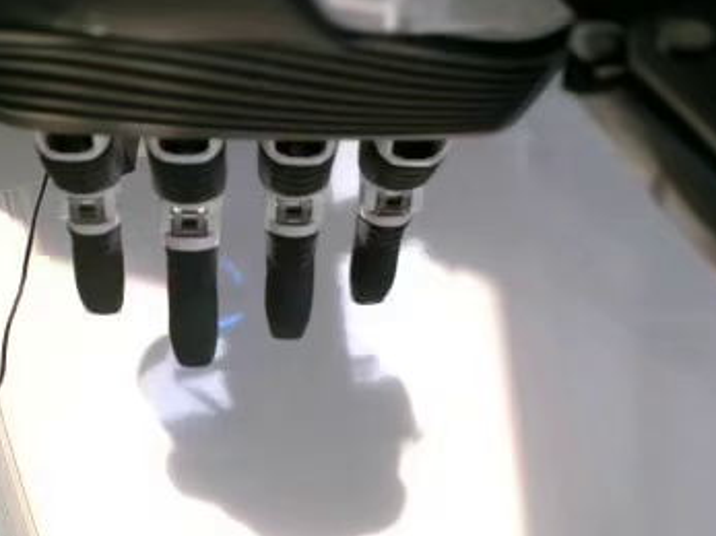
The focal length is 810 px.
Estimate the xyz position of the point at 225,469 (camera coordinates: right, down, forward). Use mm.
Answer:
(-102, 158, 613)

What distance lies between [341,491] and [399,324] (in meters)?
0.142

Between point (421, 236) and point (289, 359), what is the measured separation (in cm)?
13.4

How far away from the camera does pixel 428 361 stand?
60.7 centimetres

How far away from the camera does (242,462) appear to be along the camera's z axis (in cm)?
61.3

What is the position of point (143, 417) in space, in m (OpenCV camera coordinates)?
(-0.165, 0.116, 0.604)

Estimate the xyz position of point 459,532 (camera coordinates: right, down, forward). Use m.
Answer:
(0.085, 0.214, 0.632)

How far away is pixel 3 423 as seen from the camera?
60.1 centimetres

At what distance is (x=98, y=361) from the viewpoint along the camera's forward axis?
1.952ft

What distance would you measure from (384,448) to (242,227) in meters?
0.203

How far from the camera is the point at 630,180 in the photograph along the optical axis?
593mm

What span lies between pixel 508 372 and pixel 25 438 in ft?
1.267

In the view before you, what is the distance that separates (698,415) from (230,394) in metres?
0.381

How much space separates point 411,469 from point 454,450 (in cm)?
3.7

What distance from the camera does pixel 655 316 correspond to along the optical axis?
0.612 metres

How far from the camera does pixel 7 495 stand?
0.611 metres

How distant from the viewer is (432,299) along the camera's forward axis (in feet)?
1.967

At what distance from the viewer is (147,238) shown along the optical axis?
574mm
